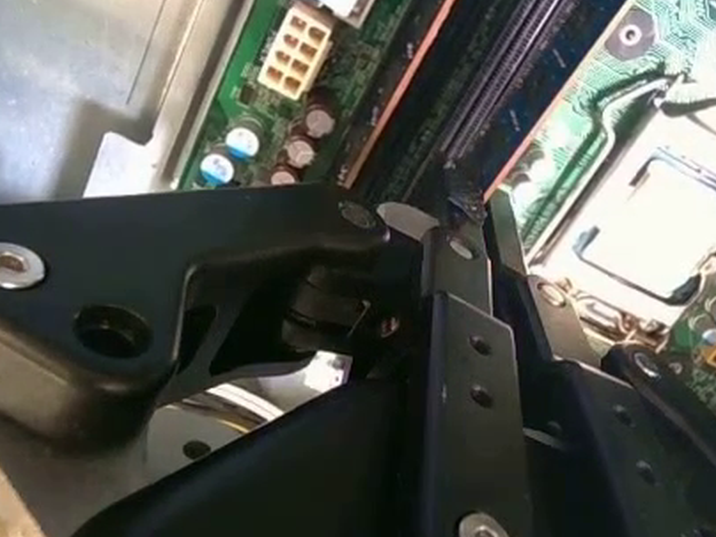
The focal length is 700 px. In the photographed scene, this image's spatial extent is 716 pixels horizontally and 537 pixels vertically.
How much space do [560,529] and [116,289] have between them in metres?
0.055

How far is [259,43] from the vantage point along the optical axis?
16.7 cm

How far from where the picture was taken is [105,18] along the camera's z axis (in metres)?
0.184

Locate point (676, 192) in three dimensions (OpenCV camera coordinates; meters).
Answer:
(0.083, -0.020, 0.175)

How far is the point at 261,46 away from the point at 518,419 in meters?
0.118

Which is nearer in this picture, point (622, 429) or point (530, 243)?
point (622, 429)

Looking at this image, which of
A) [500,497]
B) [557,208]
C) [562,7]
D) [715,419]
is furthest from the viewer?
[557,208]

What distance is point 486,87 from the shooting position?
0.530 feet

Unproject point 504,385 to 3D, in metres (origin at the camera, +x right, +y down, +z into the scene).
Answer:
(0.019, 0.015, 0.088)

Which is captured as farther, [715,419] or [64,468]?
[715,419]

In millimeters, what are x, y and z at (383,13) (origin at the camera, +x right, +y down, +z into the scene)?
(6, -58, 158)

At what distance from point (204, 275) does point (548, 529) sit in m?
0.050

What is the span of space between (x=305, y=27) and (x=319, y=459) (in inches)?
4.22

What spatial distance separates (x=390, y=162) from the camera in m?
0.172

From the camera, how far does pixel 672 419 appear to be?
0.327 feet

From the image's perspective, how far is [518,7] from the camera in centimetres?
15.3

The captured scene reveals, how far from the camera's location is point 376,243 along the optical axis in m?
0.111

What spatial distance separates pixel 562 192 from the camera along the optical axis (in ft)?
0.593

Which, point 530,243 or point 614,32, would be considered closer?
point 614,32

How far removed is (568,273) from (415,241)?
0.083 m

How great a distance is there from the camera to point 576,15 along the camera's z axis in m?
0.151

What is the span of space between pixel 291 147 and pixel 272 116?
12 mm

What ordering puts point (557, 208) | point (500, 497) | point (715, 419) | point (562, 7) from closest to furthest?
1. point (500, 497)
2. point (715, 419)
3. point (562, 7)
4. point (557, 208)
